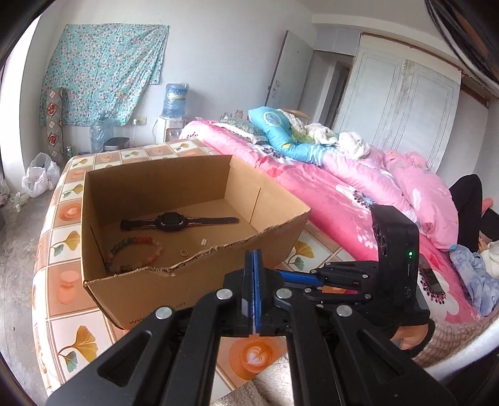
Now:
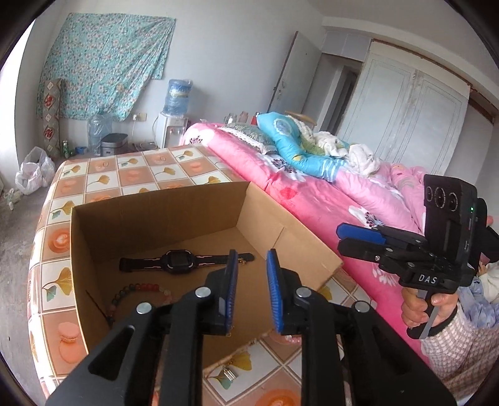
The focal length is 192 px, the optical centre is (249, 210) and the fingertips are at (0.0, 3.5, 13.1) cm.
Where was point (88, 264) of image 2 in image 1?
[94, 222]
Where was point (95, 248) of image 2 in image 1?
[101, 211]
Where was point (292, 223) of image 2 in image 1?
[267, 183]
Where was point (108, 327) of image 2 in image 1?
[105, 272]
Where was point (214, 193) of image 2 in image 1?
[203, 165]
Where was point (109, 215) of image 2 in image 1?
[116, 183]
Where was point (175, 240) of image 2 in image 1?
[169, 207]
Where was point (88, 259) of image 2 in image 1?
[94, 219]
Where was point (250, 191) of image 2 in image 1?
[233, 162]
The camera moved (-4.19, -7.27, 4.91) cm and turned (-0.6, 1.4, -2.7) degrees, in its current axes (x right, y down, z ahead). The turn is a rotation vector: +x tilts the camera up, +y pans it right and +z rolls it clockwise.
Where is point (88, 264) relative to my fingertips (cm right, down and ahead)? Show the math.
Same point in image 1: (94, 222)
Lens distortion: too large to triangulate
Depth by eye ≈ 18.2 cm
Right of the camera ≈ -21.6 cm
Down from the camera ≈ 7.2 cm
Offset = (right, down, depth) - fingertips = (-21.6, 7.2, 18.2) - (0.0, 3.5, 13.1) = (-21.6, 3.7, 5.1) cm
Between the fingers? no
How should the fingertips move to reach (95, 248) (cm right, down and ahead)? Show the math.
Same point in image 1: (101, 211)
Lens distortion: too large to triangulate
Depth by eye ≈ 21.4 cm
Right of the camera ≈ -23.1 cm
Down from the camera ≈ 5.7 cm
Offset = (right, down, depth) - fingertips = (-23.1, 5.7, 21.4) - (0.0, 3.5, 13.1) = (-23.1, 2.2, 8.3) cm
Between the fingers? no
